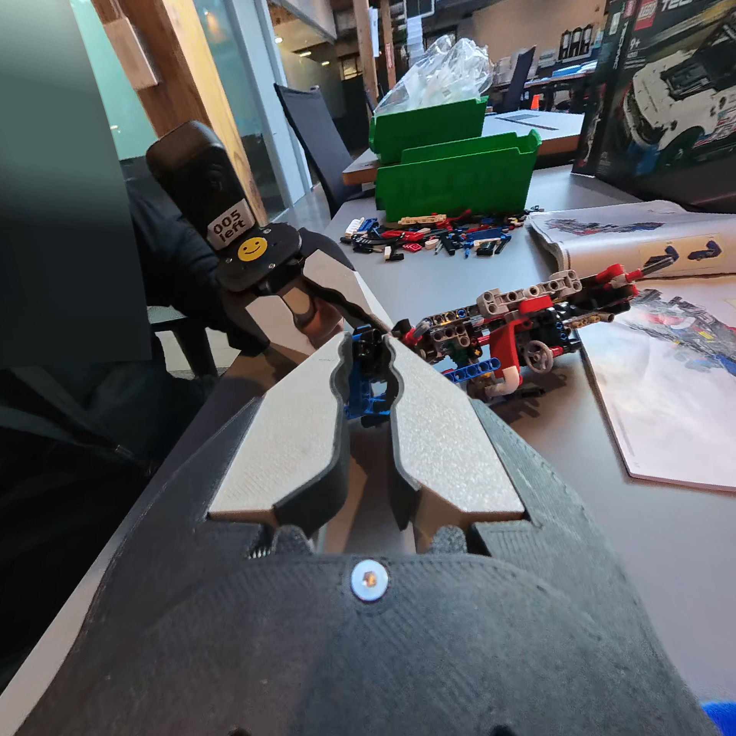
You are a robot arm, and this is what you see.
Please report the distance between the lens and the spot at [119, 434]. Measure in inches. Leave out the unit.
11.5

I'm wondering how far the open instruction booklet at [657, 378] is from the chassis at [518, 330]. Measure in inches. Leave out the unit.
4.8

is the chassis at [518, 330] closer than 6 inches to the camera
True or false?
false

